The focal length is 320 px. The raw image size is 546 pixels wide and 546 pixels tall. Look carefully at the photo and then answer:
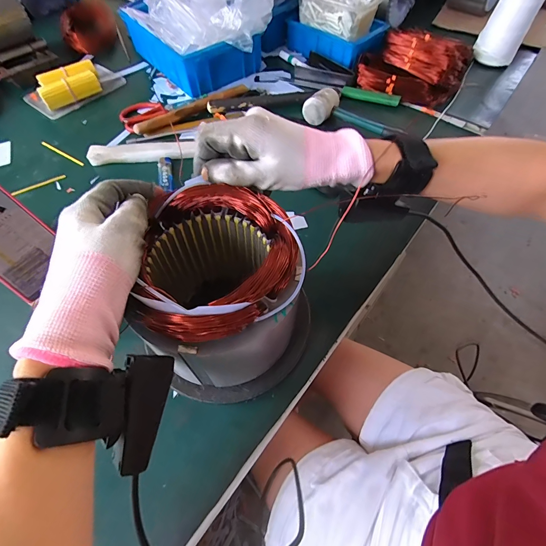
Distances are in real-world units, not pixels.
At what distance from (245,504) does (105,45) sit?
127.1 cm

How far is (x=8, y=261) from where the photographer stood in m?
0.378

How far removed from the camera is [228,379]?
31.7cm

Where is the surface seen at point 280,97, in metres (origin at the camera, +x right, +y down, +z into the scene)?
(0.014, -0.345, 0.622)

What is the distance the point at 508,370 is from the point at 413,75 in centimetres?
105.7

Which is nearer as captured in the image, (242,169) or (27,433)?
(27,433)

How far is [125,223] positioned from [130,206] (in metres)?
0.022

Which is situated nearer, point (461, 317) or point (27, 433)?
point (27, 433)

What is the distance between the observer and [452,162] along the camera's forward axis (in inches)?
11.12

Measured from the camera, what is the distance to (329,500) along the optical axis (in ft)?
1.397

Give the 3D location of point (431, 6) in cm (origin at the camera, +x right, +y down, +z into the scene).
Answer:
(44.9, -75.6, 89.6)

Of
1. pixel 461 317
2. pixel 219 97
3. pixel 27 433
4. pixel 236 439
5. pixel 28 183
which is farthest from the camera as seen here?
pixel 461 317

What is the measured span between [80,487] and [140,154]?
1.693ft

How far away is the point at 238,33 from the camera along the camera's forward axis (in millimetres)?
594

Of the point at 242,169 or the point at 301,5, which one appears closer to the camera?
the point at 242,169

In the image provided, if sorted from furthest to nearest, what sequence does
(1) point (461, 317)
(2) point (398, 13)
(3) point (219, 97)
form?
(1) point (461, 317)
(2) point (398, 13)
(3) point (219, 97)

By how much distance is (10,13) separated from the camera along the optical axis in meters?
0.640

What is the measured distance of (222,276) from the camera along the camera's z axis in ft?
1.276

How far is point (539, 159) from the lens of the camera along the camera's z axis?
0.910 ft

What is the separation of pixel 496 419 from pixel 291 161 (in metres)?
0.475

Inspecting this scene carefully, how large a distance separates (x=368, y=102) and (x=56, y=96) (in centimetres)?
61.4

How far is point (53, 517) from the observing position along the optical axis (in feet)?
0.461

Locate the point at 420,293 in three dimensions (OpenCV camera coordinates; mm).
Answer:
(536, 74, 1151)
